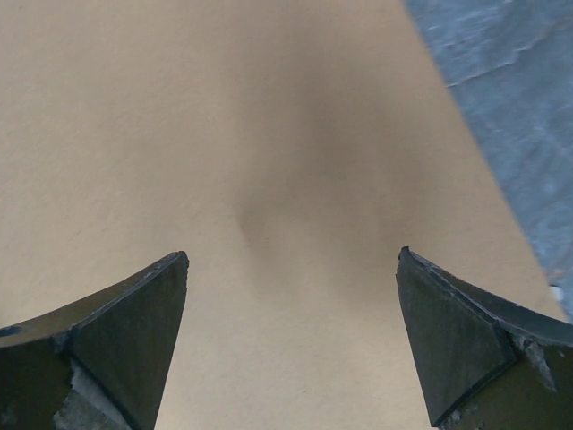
What is the distance between the camera and the surface at (186, 405)? Use a full sentence.
=> The photo places the surface at (186, 405) at a depth of 20.7 centimetres.
Depth-wise, which is further back, the surface at (17, 29) or the surface at (529, 32)? Use a full sentence.
=> Between the surface at (17, 29) and the surface at (529, 32), the greater distance from the camera belongs to the surface at (17, 29).
Let me know the depth of the surface at (480, 233). Use a full sentence.
=> The camera is separated from the surface at (480, 233) by 17.6 centimetres.
I want to know how far the surface at (513, 76) is from the camera. Use a full sentence.
=> The surface at (513, 76) appears at a camera distance of 16.8 centimetres.
